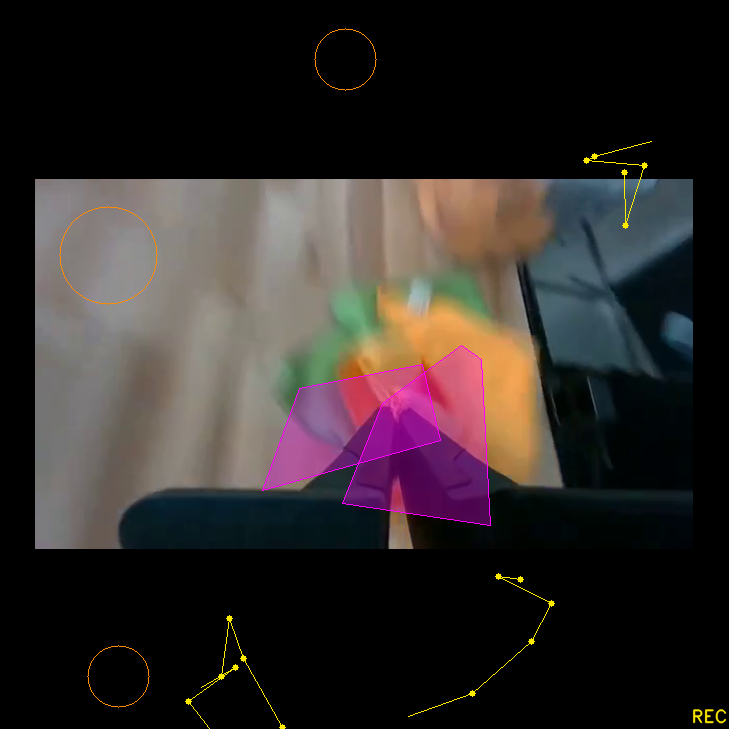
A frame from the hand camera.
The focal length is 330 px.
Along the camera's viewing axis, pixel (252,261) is 31 cm out.
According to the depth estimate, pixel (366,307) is 29 cm from the camera.
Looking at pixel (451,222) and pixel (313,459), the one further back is pixel (451,222).
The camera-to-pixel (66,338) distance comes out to 24 cm.
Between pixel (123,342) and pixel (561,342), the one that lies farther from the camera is pixel (561,342).
